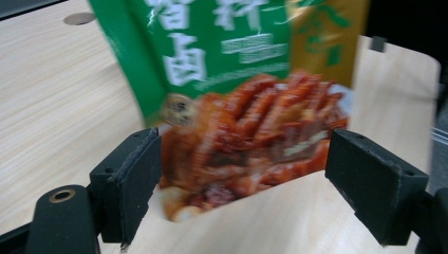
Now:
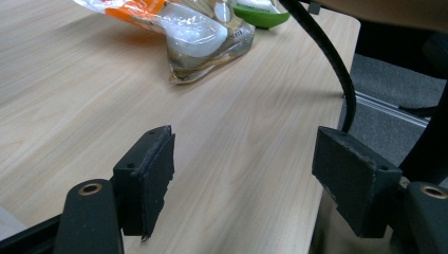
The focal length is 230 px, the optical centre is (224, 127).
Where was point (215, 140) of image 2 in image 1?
[267, 230]
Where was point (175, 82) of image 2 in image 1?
hidden
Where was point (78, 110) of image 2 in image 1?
hidden
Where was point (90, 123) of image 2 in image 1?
hidden
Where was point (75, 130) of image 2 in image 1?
hidden
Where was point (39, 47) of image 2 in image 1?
[83, 92]
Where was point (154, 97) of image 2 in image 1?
hidden
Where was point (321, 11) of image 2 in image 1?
[387, 47]
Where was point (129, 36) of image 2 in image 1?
hidden
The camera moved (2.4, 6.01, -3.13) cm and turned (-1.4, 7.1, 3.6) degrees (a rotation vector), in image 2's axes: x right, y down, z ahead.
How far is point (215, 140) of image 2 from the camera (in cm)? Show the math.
Same point in image 1: (267, 230)
Lens distortion: small
With the camera's turn undone = (267, 230) rotated by (1.4, -7.1, -3.6) degrees = (244, 220)
Disparity in y = 220 - 140 = 80 px
Pixels from centre = 220 - 127 = 93 px
Depth = (focal length * move down - pixels from centre * move ahead) / disparity = (230 * 6.01 - 93 * (-3.13)) / 80 = (1382.3 - (-291.09)) / 80 = 1673.39 / 80 = 20.9 cm
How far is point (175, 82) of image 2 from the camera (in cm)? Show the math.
Same point in image 1: hidden, so can't triangulate
Depth: about 24.3 cm
